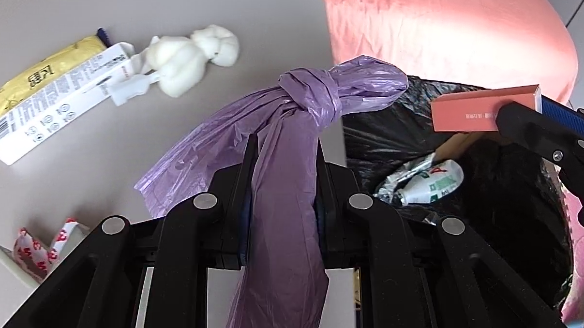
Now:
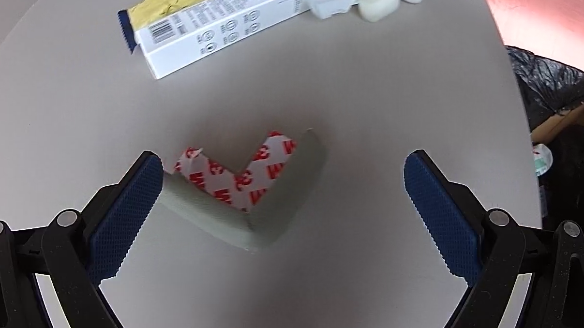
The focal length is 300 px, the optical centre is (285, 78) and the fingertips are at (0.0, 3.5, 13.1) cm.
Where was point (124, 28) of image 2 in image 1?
out of view
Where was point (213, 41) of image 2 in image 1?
[39, 132]
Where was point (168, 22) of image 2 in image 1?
[6, 119]
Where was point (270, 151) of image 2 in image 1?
[67, 235]
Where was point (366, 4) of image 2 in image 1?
[166, 80]
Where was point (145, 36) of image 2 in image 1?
out of view
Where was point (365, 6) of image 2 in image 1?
[165, 83]
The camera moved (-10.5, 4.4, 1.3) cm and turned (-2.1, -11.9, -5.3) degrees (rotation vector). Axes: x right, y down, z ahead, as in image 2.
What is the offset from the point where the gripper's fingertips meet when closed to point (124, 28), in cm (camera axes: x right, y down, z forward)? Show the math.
Match in image 1: out of view, so can't triangulate
Depth ≈ 19.8 cm
Right of the camera ≈ -12.0 cm
Down from the camera ≈ -3.7 cm
Offset = (right, down, depth) − fingertips = (-12.0, -3.7, 19.8) − (0.0, 3.5, 13.1) = (-12.0, -7.2, 6.7) cm
Would closing now pinch that exact spot? no
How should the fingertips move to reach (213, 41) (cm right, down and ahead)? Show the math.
Match in image 1: (39, 132)
Lens distortion: too large to triangulate
Depth ≈ 19.1 cm
Right of the camera ≈ -4.7 cm
Down from the camera ≈ -2.5 cm
Offset = (right, down, depth) − fingertips = (-4.7, -2.5, 19.1) − (0.0, 3.5, 13.1) = (-4.7, -6.0, 6.0) cm
Would closing now pinch that exact spot? no
